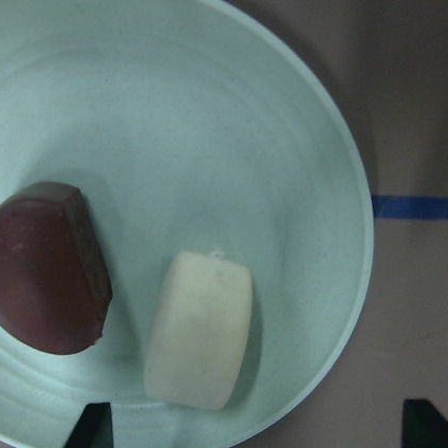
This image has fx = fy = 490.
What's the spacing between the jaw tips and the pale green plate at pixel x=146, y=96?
roughly 0.121 m
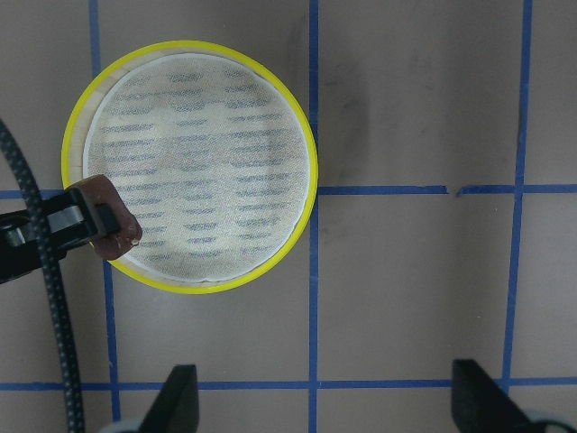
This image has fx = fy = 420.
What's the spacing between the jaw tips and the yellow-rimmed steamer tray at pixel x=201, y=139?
roughly 0.290 m
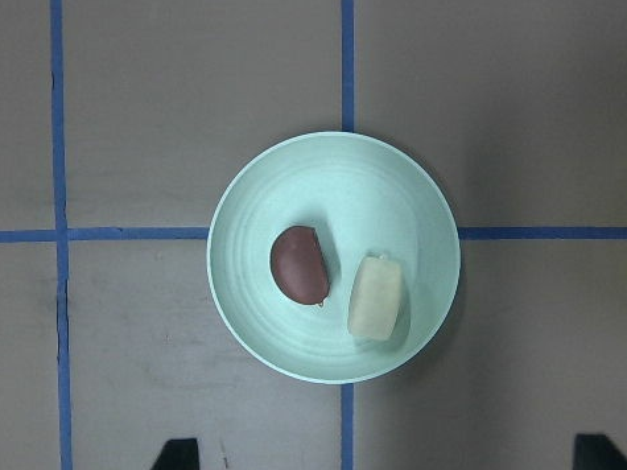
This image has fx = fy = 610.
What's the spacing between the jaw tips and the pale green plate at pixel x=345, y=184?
roughly 0.353 m
